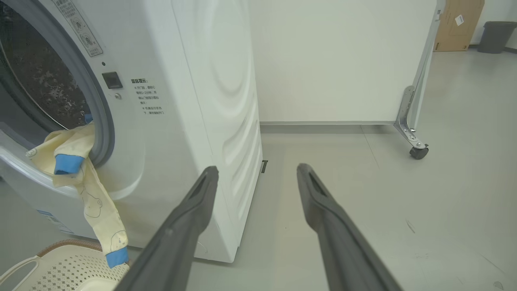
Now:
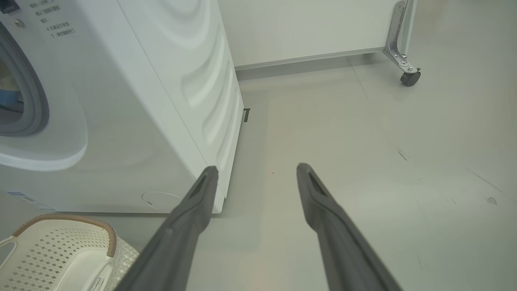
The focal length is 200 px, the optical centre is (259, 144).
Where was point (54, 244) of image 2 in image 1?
[69, 269]
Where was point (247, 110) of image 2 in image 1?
[265, 161]
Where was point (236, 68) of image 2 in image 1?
[261, 124]
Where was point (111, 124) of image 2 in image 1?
[164, 174]
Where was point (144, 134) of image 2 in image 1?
[188, 186]
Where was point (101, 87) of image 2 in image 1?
[168, 149]
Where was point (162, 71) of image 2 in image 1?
[213, 137]
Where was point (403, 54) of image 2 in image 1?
[412, 128]
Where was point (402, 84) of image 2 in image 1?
[411, 156]
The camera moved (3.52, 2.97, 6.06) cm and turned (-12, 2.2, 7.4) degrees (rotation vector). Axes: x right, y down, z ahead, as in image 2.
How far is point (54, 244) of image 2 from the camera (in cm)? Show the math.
In image 1: (69, 269)
Lens distortion: too large to triangulate
Depth by eye ≈ 42.7 cm
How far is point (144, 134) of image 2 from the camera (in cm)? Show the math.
In image 1: (188, 186)
Lens distortion: small
With the camera's turn undone = (188, 186) rotated by (12, -2.2, -7.4) degrees = (185, 153)
Disparity in x = 185 - 144 = 41 px
Pixels from centre = 185 - 259 = -74 px
Depth = (focal length · move right - pixels from centre · move ahead) / disparity = (200 · 3.52 - (-74) · 6.06) / 41 = (704 - (-448.44)) / 41 = 1152.44 / 41 = 28.1 cm
